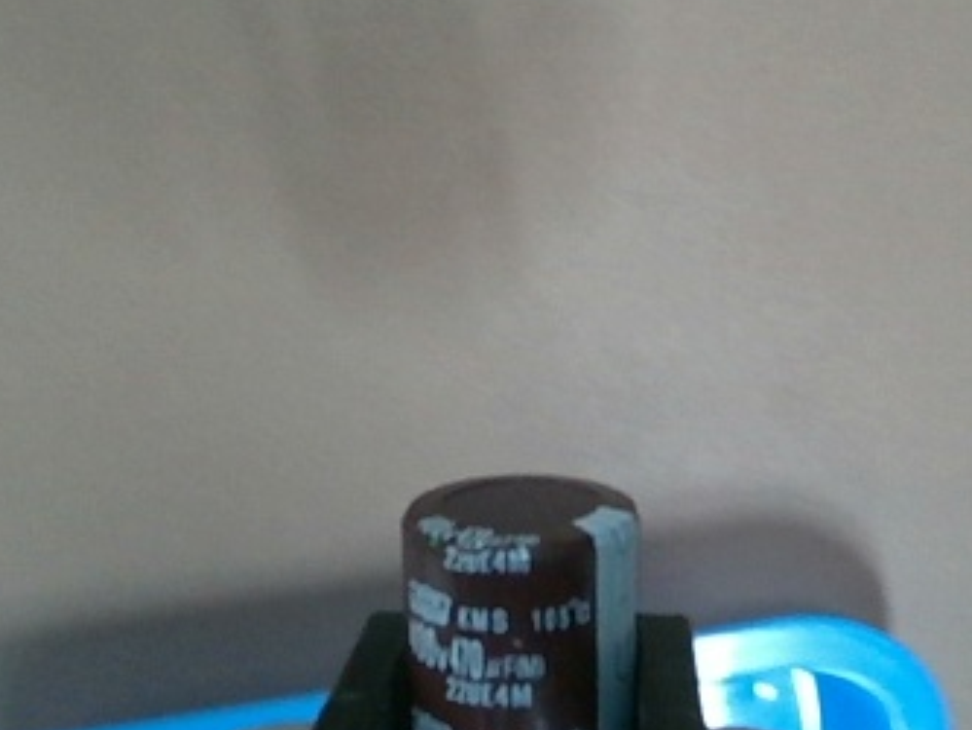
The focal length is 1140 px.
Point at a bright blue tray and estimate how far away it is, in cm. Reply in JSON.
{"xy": [821, 696], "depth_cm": 28.8}
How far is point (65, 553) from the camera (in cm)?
26.2
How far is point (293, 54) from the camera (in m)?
0.239
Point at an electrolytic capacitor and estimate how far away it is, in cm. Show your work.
Position in the image: (521, 702)
Opposite edges: (413, 693), (634, 693)
Size in pixels = 634 - 413 = 221 px
Physical size ~ 2.7 cm
Distance from the camera = focal length * physical size / size in pixels = 1140 * 2.7 / 221 = 13.9 cm
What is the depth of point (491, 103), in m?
0.246
